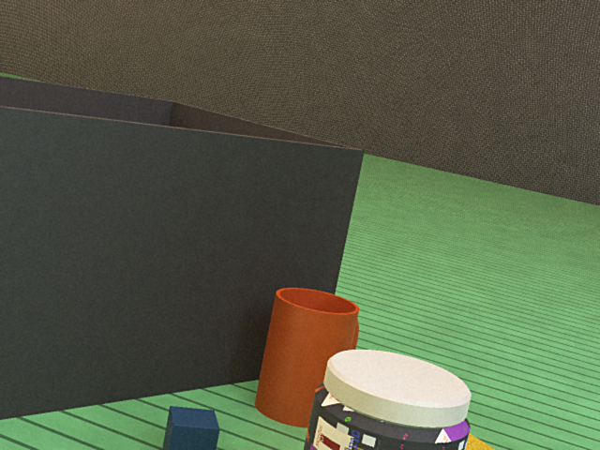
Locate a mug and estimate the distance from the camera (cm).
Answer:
(302, 351), 69.7 cm

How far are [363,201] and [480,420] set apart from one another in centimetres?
145.1

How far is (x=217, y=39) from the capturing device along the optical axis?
4163mm

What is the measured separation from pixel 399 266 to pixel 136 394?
82.3cm

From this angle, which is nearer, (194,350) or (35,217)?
(35,217)

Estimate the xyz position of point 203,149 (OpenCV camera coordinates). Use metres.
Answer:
(-0.075, -0.059, 0.684)

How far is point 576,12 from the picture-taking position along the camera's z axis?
3.555m

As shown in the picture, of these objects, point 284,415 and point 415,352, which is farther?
point 415,352

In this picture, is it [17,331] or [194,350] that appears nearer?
[17,331]

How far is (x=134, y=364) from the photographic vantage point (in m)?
0.690

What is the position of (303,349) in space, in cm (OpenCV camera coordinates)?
(0.3, 9.9, 69.7)

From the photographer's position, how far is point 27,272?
60.2cm

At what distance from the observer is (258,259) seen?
758 millimetres

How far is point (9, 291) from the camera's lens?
1.955ft

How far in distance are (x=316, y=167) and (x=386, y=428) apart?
14.40 inches

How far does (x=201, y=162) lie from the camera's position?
68.5cm

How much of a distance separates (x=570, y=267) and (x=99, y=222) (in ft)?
4.529

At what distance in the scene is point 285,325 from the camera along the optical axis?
2.304 feet
